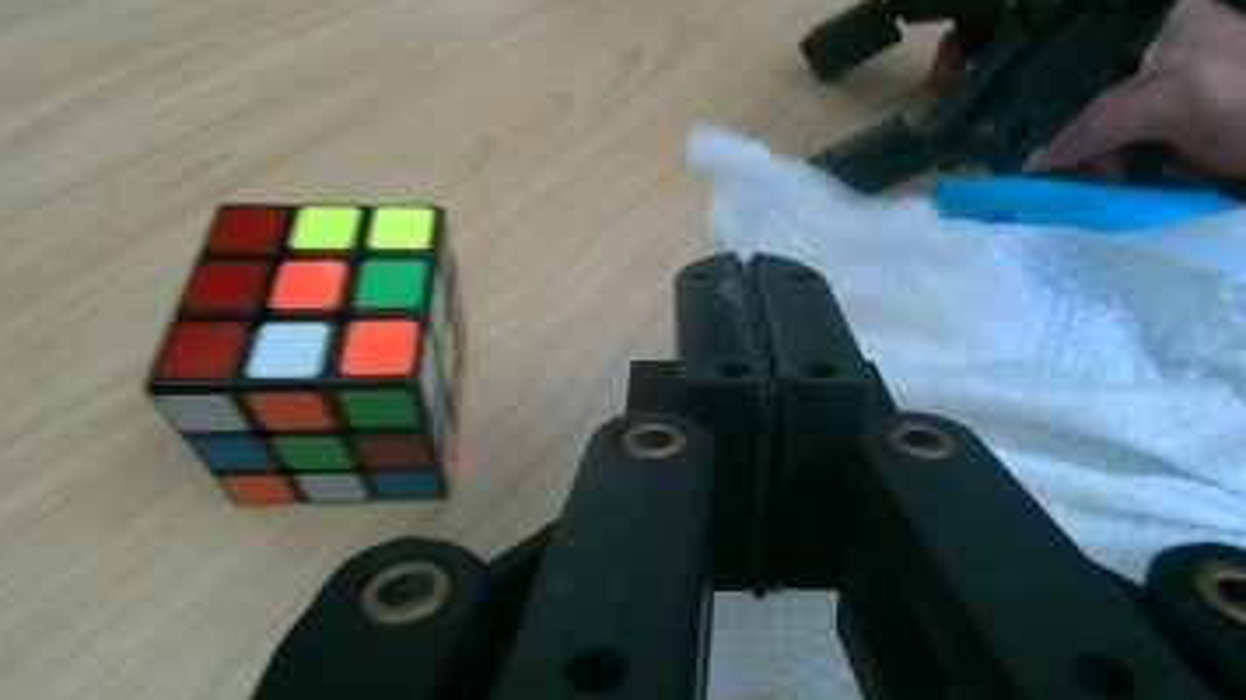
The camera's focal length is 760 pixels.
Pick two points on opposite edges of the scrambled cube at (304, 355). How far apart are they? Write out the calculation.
Actual span ≈ 7.4 cm
Edge pixels: (304, 208), (304, 498)
Span in the image = 498 - 208 = 290 px
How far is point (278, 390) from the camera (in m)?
0.16
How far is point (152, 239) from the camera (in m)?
0.25
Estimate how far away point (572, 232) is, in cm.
27.4
